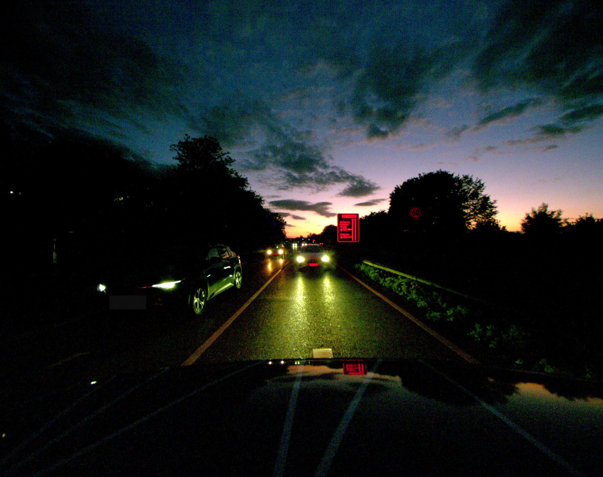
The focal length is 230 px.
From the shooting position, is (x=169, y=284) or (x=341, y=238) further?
(x=341, y=238)

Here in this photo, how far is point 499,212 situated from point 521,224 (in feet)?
19.9

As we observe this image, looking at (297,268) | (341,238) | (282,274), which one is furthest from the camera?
(341,238)

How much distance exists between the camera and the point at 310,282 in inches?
380

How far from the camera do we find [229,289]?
6.94 metres

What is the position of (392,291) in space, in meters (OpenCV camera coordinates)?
(2.77, 1.60, 6.81)

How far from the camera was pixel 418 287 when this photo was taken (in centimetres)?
604

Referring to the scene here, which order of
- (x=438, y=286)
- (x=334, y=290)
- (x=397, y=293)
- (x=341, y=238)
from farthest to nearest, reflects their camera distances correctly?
(x=341, y=238) → (x=334, y=290) → (x=397, y=293) → (x=438, y=286)

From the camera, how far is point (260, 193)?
62.4 meters

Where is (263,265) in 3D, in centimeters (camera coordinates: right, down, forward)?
(-290, 206, 1749)

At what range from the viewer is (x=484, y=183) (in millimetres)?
28652

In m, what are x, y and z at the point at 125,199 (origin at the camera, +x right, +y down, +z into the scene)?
(-32.92, -7.26, 43.22)

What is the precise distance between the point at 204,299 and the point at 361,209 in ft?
75.4

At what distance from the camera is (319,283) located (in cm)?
914

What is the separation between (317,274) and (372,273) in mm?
3461

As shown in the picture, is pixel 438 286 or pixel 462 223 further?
pixel 462 223

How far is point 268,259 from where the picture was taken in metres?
23.2

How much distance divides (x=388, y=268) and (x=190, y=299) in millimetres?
6448

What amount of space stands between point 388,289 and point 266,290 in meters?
4.16

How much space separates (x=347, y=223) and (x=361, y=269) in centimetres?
1639

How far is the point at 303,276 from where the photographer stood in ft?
36.3

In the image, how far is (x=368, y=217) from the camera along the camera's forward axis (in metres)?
60.9

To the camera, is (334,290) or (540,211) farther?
(540,211)
